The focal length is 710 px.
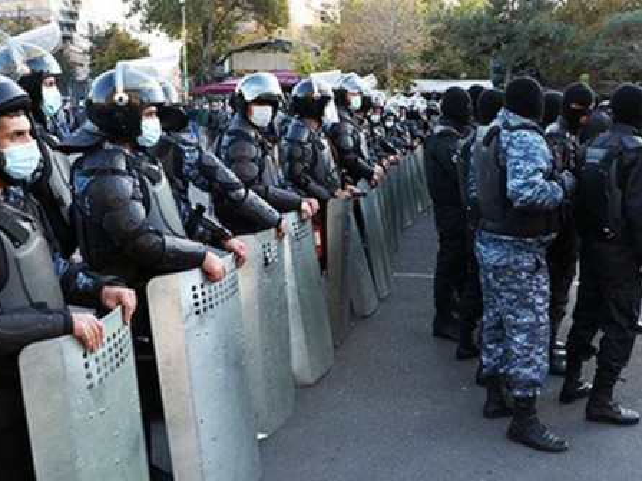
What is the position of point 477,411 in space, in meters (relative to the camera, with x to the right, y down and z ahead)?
(0.91, 0.99, 4.14)

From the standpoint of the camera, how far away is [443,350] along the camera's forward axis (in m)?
5.17

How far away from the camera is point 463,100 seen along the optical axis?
5.61 metres

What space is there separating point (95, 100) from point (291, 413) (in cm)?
199

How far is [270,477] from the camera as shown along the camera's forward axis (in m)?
3.39

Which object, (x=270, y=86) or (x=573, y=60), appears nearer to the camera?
(x=270, y=86)

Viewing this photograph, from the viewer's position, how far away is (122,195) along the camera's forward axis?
2.84 metres

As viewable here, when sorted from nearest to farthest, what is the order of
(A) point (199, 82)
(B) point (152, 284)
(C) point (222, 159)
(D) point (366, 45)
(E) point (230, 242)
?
(B) point (152, 284) → (E) point (230, 242) → (C) point (222, 159) → (D) point (366, 45) → (A) point (199, 82)

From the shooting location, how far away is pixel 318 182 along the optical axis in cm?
532

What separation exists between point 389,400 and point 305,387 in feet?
1.72

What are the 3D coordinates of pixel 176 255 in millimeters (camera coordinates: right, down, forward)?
(-581, 61, 2898)

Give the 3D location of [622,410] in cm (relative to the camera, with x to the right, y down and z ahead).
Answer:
(169, 95, 397)

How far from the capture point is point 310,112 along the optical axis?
546cm

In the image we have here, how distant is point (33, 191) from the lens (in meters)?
3.28

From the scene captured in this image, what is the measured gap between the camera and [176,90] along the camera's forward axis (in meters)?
4.54

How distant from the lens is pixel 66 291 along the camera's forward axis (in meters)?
2.56

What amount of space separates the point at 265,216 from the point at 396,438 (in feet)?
4.49

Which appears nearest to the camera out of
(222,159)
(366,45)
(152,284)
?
(152,284)

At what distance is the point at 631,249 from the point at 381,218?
3.21 m

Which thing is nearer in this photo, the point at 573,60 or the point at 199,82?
the point at 573,60

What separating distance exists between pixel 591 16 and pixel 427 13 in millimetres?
9673

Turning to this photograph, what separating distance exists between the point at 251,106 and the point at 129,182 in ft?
6.32

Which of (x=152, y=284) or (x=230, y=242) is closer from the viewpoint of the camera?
(x=152, y=284)
